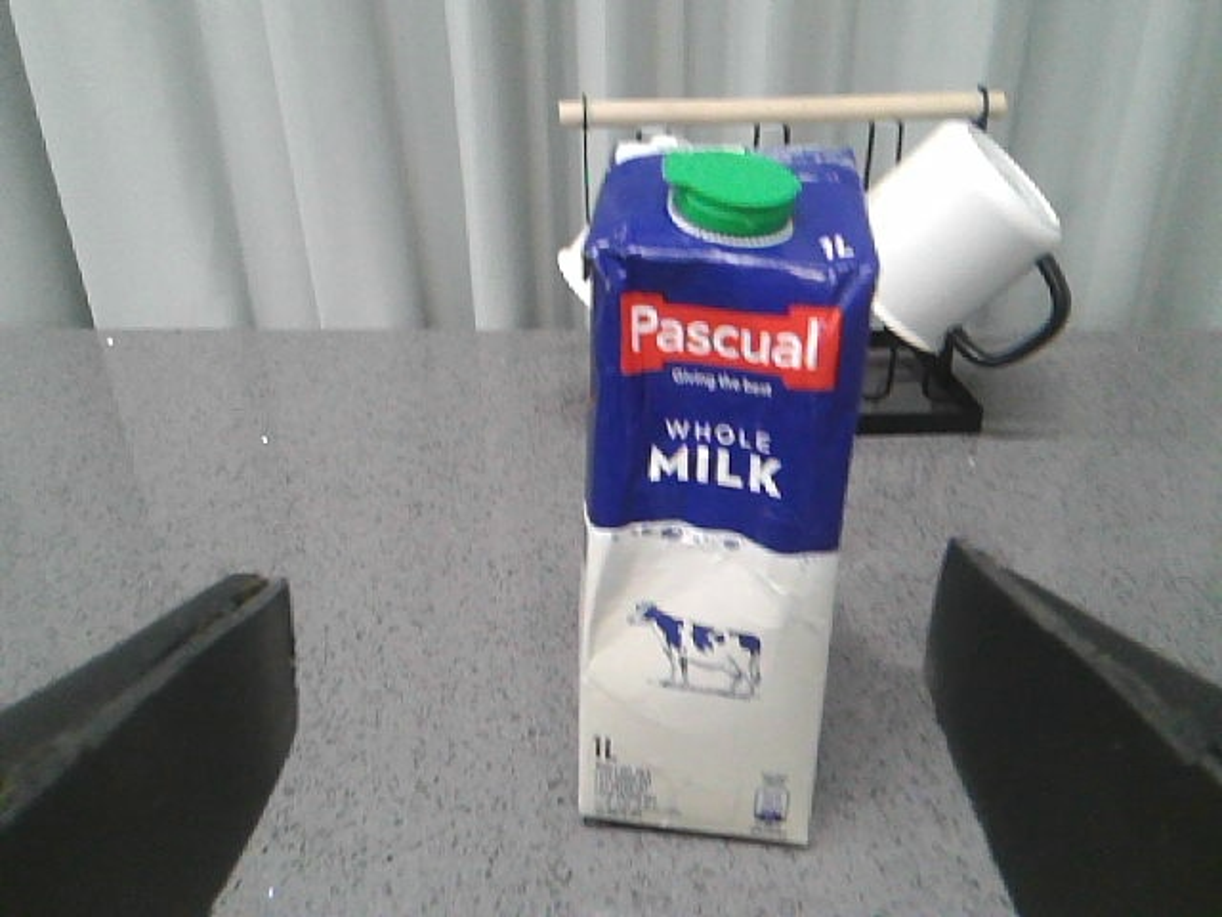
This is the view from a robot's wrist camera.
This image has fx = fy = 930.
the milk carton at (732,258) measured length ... 21.0 cm
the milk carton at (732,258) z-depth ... 22.8 cm
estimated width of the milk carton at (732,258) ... 6.8 cm
